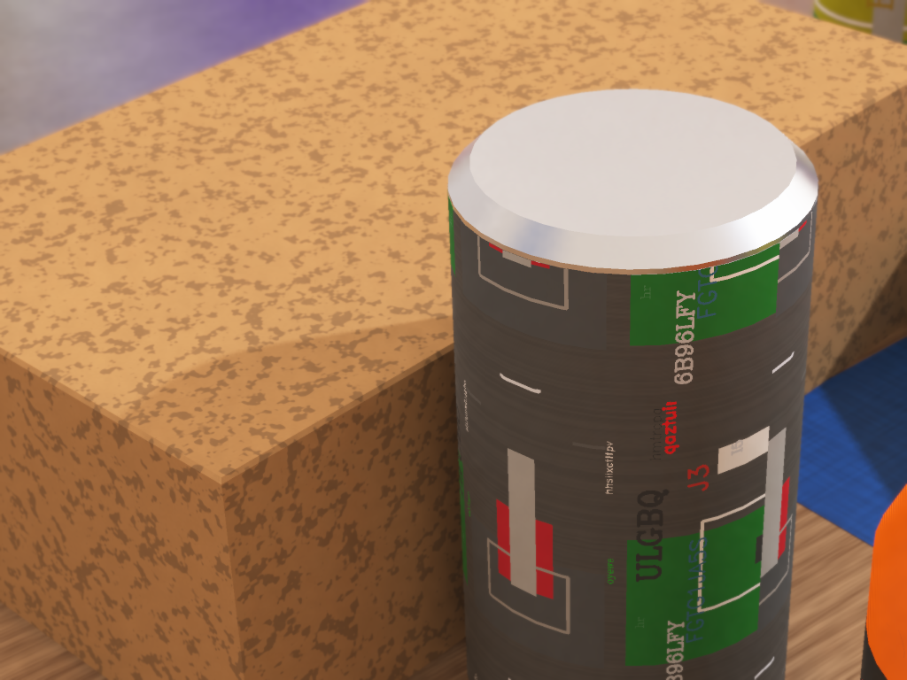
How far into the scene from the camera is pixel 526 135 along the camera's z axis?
0.37 meters

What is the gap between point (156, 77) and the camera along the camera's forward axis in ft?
7.60

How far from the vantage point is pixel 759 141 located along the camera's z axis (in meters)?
0.36

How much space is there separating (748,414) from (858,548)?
11.5cm

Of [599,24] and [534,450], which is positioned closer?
[534,450]

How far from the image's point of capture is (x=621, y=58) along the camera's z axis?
510mm

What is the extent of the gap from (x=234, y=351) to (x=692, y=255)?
0.345 ft

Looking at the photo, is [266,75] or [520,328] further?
[266,75]

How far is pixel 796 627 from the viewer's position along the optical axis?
1.429 ft

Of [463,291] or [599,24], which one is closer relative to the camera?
[463,291]

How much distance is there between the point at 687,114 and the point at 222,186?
0.13 meters

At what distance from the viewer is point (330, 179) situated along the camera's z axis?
0.46 m

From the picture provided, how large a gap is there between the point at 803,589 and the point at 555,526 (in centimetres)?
10.2

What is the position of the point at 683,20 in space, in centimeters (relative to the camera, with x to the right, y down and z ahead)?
(6.0, -8.4, 52.9)

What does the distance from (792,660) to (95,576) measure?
0.15 metres

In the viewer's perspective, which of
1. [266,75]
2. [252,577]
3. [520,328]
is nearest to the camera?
[520,328]

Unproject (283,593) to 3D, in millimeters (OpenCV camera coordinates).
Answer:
(-32, 48, 384)

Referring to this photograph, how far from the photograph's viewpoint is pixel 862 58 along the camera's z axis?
505 millimetres

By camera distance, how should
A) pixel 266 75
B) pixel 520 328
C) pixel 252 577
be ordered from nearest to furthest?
pixel 520 328 < pixel 252 577 < pixel 266 75

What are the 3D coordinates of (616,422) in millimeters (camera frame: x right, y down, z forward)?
(28, 14, 350)

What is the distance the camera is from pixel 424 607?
1.379 feet

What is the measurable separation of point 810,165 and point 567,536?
0.08 m

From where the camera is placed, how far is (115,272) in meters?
0.43
